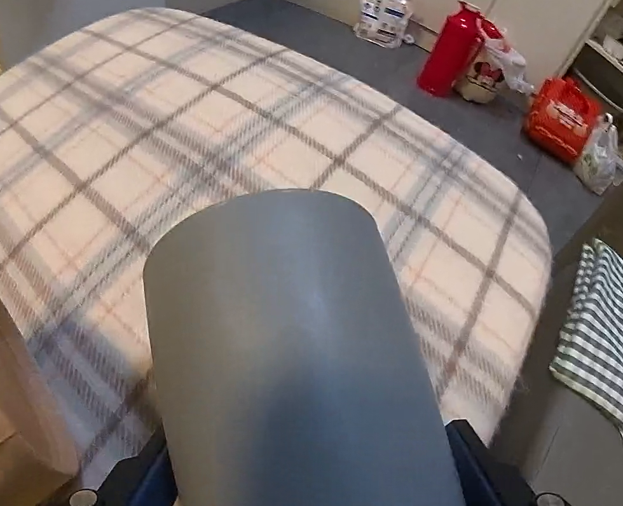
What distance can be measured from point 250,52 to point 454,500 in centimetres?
27.6

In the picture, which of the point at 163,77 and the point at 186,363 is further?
the point at 163,77

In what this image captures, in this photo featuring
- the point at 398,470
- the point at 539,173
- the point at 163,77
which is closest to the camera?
the point at 398,470

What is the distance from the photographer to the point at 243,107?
21.2 centimetres

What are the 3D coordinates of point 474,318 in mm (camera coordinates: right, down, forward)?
(72, 27, 161)

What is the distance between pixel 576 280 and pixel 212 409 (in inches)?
23.44

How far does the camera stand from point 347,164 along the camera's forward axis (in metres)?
0.198

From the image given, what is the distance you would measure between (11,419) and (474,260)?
18.9 cm

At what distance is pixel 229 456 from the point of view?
67 millimetres

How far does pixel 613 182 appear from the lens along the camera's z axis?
3.852ft

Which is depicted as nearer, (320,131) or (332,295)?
(332,295)

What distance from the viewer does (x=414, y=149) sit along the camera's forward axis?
0.217 metres

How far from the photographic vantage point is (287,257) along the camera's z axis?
0.082m

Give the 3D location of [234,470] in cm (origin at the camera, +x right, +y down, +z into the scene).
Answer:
(-1.5, 4.1, 6.6)

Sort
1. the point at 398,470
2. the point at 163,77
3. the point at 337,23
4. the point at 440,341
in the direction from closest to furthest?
1. the point at 398,470
2. the point at 440,341
3. the point at 163,77
4. the point at 337,23

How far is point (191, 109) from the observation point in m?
0.205

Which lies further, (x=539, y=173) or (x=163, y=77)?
(x=539, y=173)

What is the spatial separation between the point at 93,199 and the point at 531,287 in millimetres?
218

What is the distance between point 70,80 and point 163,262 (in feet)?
0.708

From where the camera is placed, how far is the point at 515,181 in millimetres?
1078

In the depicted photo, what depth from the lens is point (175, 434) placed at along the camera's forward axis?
0.252 feet

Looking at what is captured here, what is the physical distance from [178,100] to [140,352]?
0.487 ft

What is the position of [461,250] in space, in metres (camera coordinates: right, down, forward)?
(0.072, -0.003, 0.181)
